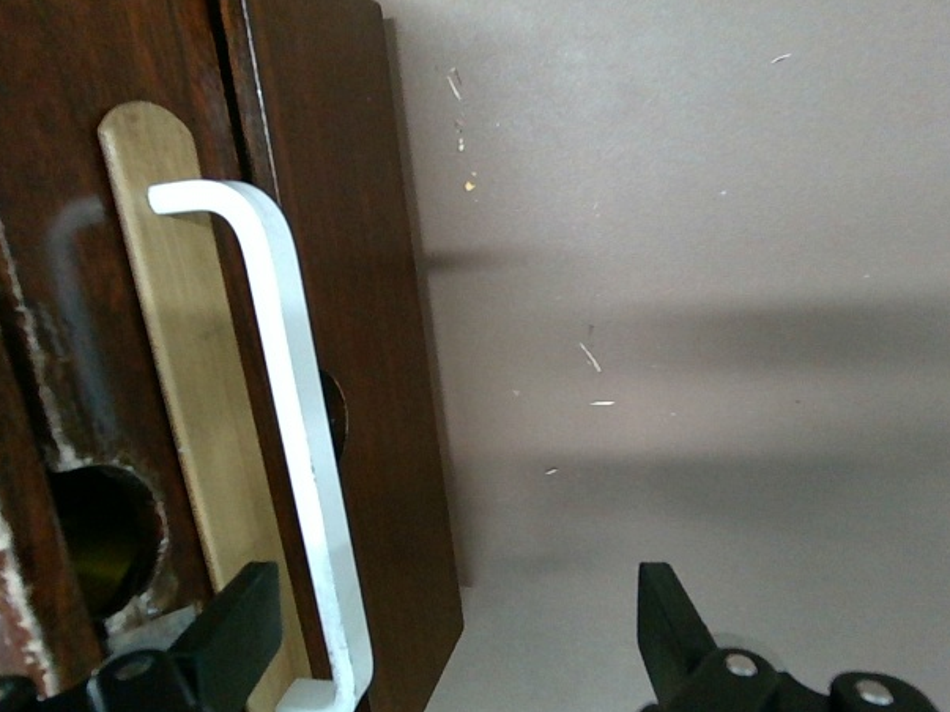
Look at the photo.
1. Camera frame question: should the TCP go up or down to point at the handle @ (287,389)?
For the fingers to point right at the handle @ (287,389), the wrist-cam view says move up.
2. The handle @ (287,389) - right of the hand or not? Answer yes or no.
No
